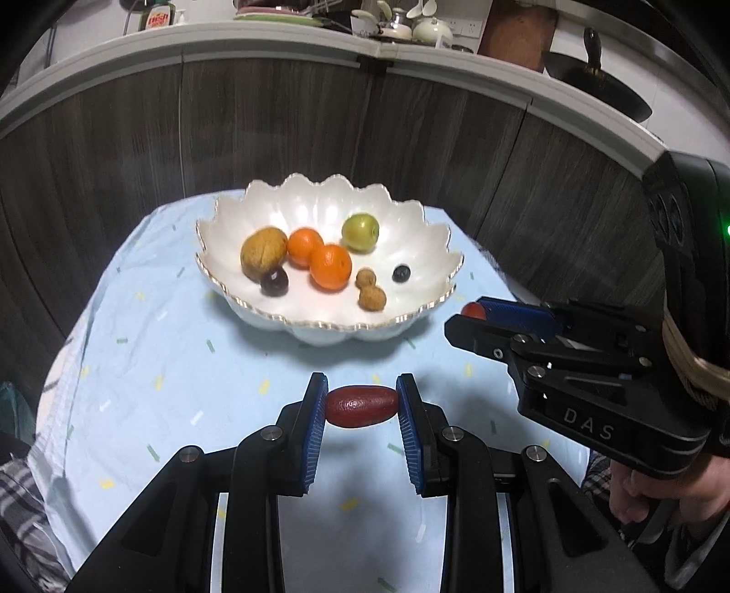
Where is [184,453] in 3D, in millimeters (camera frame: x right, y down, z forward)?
(-51, 41, 61)

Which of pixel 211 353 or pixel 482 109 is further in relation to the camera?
pixel 482 109

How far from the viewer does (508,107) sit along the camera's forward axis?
34.6cm

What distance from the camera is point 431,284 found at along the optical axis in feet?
0.955

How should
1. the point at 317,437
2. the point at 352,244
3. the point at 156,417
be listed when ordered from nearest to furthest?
the point at 317,437 → the point at 156,417 → the point at 352,244

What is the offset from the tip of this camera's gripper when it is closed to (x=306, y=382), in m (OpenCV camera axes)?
(-0.046, 0.026, 0.096)

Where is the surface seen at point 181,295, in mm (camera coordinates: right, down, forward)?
(-196, -16, 259)

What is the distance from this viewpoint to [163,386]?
18.9 cm

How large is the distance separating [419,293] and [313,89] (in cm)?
50.7

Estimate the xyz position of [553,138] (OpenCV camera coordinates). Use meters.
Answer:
(0.316, -0.282, 0.316)

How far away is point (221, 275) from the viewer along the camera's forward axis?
0.799 ft

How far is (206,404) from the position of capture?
191mm

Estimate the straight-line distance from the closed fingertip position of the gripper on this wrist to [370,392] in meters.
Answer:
0.019

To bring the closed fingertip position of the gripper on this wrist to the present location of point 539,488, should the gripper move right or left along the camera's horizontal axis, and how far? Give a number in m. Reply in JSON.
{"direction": "right", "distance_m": 0.044}

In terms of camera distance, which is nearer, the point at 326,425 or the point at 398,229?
the point at 326,425

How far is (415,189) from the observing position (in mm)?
580

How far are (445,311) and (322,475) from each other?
0.735ft

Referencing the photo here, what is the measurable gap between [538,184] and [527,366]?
439 millimetres

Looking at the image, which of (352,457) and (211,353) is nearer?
(352,457)

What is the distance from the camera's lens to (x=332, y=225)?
15.01 inches

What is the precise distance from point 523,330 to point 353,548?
17.2 centimetres

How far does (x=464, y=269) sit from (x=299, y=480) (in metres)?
0.378

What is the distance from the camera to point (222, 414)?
0.619 feet

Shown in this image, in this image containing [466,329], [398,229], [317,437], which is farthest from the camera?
[398,229]

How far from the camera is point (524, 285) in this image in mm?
477

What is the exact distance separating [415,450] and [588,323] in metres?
0.125

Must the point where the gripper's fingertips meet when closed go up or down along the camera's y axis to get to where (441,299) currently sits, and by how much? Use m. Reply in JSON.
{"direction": "up", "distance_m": 0.044}
